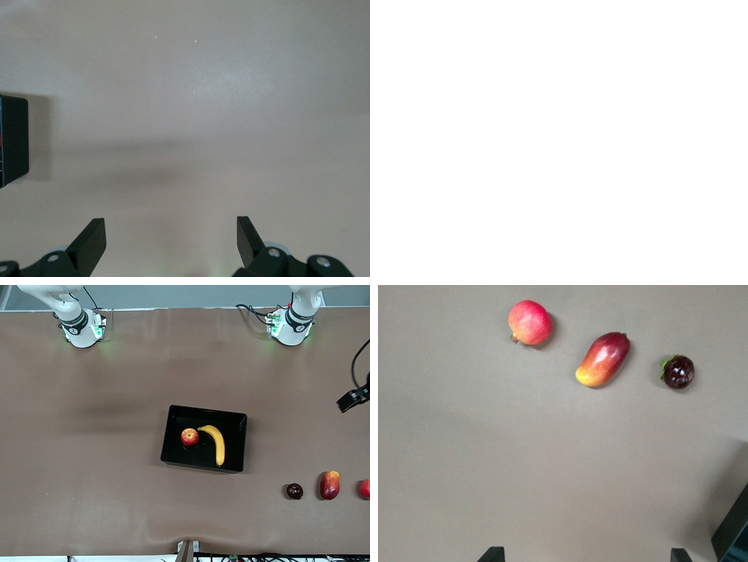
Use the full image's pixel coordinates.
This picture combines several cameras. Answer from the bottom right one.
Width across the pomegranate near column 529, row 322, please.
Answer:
79 mm
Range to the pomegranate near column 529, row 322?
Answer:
521 mm
